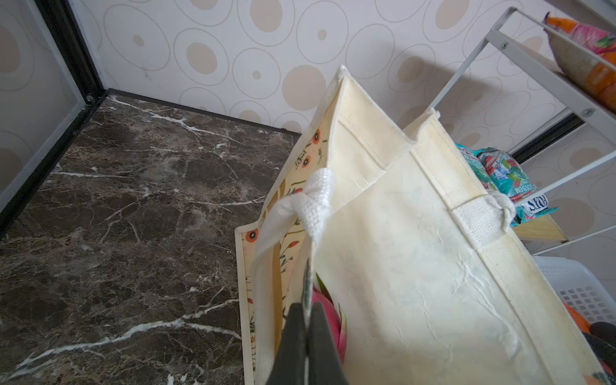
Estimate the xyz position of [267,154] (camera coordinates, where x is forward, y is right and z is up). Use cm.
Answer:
(48.9, -8.6, 8.3)

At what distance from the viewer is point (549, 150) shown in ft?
2.202

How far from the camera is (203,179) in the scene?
404 mm

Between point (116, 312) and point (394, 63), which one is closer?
point (116, 312)

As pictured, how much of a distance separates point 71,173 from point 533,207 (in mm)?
774

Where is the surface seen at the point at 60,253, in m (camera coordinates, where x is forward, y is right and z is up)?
(0.278, -0.319, -0.072)

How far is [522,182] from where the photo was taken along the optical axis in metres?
0.400

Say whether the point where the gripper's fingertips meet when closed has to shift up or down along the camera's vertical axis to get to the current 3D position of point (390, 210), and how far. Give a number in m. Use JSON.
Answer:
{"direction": "up", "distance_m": 0.035}

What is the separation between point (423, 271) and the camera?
21.9 cm

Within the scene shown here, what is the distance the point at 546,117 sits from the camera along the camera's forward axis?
62.7 centimetres

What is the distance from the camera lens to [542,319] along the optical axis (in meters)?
0.169

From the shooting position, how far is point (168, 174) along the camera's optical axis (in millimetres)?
385

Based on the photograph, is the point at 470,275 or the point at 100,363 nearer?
the point at 470,275

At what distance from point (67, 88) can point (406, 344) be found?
69.7cm

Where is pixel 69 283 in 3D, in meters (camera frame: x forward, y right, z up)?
(0.266, -0.293, -0.104)

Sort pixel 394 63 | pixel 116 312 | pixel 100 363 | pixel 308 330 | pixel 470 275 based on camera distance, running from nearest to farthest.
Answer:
pixel 308 330 < pixel 470 275 < pixel 100 363 < pixel 116 312 < pixel 394 63

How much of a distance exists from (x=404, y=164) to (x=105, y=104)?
547mm

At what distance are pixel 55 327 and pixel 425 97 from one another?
0.771 m

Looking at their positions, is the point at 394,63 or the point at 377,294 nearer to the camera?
the point at 377,294

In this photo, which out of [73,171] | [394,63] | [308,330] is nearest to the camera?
[308,330]

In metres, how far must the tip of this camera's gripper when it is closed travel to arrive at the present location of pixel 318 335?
0.021

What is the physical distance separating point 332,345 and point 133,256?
343mm

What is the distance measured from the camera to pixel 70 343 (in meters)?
0.240

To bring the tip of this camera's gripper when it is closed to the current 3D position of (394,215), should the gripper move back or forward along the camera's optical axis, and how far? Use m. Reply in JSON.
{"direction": "forward", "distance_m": 0.126}

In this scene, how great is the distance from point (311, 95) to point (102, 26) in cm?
41.1

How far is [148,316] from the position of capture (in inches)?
10.77

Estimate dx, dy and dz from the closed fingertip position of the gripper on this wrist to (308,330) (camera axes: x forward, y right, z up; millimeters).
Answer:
(-14, 2, 3)
